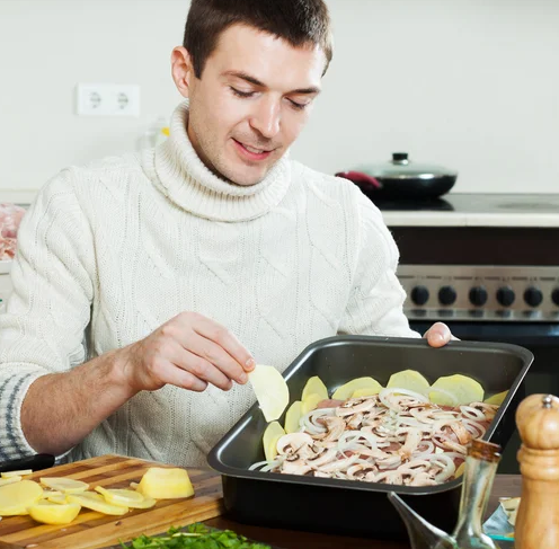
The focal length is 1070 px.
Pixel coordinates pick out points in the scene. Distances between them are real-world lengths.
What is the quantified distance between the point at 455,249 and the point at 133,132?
1156 mm

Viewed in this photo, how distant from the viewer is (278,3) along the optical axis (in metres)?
1.59

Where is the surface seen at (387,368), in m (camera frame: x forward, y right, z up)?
(1.47, 0.15, -0.13)

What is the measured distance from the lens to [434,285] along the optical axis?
2890 mm

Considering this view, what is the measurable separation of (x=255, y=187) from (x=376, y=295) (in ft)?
1.03

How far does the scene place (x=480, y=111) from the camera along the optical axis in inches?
134

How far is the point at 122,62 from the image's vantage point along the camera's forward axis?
3400mm

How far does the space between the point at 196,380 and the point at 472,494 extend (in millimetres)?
480

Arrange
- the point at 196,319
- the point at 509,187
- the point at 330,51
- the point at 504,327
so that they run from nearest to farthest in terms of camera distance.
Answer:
the point at 196,319, the point at 330,51, the point at 504,327, the point at 509,187

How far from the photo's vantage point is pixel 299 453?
120cm

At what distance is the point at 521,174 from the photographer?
342 cm

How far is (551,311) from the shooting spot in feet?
9.38

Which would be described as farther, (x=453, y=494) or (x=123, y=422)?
(x=123, y=422)

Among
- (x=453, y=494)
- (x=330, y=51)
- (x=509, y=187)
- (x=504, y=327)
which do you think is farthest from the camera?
(x=509, y=187)

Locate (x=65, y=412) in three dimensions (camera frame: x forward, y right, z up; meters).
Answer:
(1.46, -0.29, -0.19)

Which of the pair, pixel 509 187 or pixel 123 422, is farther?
pixel 509 187

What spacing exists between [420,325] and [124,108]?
1.21m

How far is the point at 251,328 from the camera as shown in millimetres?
1791

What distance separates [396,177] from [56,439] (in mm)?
1762

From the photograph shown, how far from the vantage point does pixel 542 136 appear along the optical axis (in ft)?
11.2

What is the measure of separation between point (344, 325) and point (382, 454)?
29.3 inches

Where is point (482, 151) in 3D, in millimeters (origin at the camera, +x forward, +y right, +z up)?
(3420, 652, 394)

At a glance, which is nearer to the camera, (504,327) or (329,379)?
(329,379)
